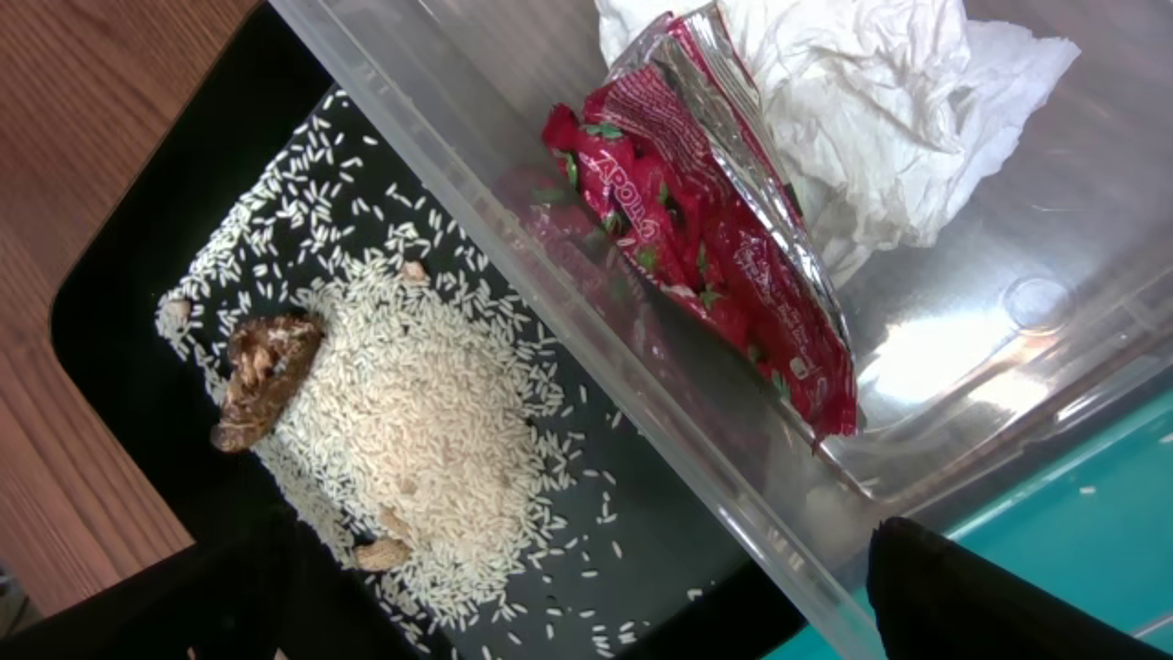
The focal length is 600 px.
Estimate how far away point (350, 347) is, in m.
0.249
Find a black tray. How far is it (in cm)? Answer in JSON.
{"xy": [266, 83], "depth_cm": 22.3}
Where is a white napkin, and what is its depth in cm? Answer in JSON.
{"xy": [902, 85], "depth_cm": 15.9}
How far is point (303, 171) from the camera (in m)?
0.248
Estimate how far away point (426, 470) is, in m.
0.244
